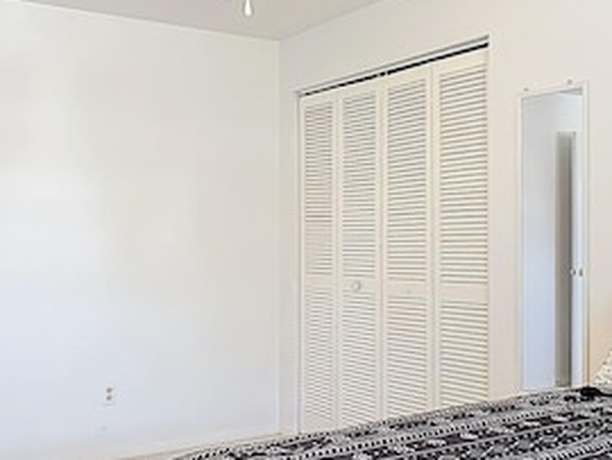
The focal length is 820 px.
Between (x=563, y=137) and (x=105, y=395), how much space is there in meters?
2.82

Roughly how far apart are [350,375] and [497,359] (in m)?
1.23

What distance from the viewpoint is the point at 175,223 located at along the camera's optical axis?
494cm

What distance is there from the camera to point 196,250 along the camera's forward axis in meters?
5.01

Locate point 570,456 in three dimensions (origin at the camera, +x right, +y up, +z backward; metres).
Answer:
(0.61, -0.52, -1.91)

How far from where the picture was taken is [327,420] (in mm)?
4963

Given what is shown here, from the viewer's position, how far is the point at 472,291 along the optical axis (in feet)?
13.0

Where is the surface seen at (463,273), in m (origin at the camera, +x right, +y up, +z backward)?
(0.76, -0.21, -4.03)

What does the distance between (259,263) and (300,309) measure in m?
0.39

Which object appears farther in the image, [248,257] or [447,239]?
[248,257]

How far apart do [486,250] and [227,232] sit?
6.01 feet

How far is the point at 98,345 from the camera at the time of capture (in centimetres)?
465

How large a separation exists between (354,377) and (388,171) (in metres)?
1.20

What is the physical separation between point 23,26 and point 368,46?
1870mm

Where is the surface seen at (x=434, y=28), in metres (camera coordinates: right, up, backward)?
(0.63, 1.00, -4.12)

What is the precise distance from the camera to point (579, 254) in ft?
11.2

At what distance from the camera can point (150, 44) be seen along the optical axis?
485cm

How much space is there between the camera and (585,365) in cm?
337

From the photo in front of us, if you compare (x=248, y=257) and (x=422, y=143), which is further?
(x=248, y=257)

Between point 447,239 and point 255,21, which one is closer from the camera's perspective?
point 447,239

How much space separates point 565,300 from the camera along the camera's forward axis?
11.9 feet
